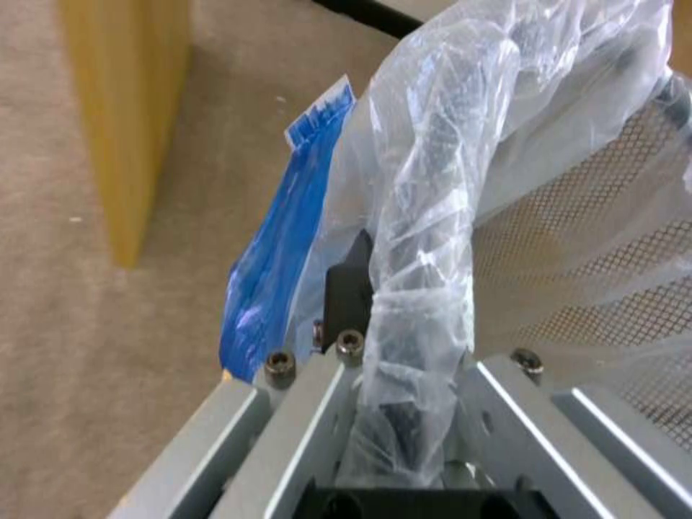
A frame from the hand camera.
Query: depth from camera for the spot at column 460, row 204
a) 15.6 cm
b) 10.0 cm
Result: b
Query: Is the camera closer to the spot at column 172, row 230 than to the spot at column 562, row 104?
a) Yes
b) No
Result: b
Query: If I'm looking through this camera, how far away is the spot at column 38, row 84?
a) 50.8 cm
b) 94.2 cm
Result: a
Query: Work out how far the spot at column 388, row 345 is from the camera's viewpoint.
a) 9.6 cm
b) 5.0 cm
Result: a
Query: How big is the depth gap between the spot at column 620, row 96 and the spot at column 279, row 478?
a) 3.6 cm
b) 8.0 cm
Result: b
